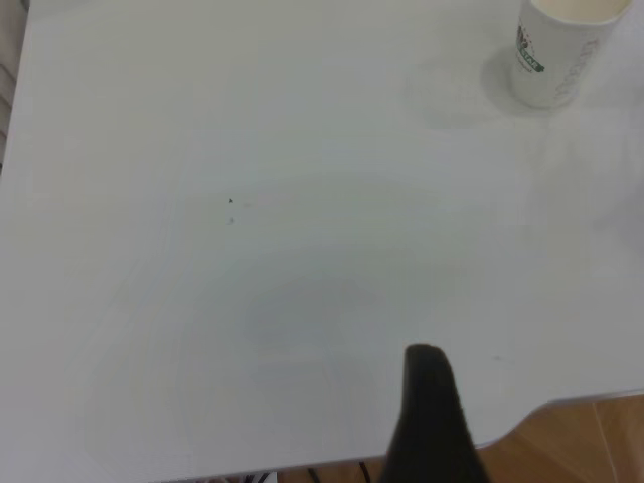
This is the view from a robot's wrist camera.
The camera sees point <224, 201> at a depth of 0.56 m.
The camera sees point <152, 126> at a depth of 0.60 m.
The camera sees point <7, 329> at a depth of 0.52 m.
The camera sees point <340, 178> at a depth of 0.56 m.
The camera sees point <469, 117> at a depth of 0.58 m.
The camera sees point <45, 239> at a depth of 0.55 m.
